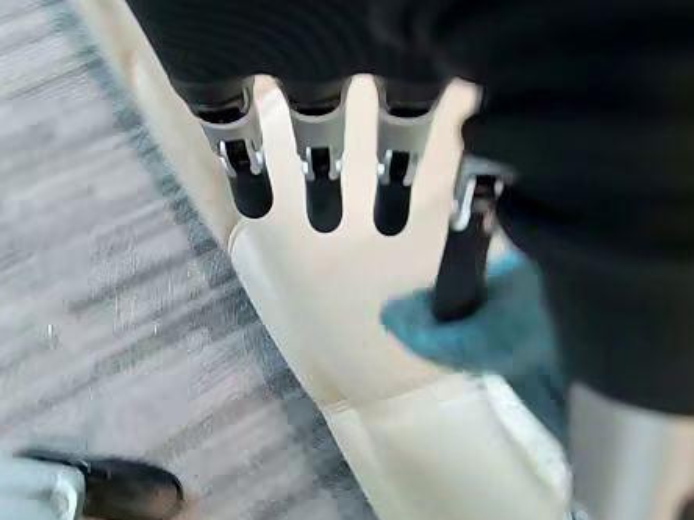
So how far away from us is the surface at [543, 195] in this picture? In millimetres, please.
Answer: 62 mm
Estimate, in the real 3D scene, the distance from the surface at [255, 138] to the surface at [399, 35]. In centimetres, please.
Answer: 8.6 cm
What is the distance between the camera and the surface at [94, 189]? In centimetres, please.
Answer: 65.7 cm
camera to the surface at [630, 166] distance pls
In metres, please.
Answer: 0.051 m
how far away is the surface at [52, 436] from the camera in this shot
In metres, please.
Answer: 0.558 m
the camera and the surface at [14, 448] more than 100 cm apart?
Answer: no
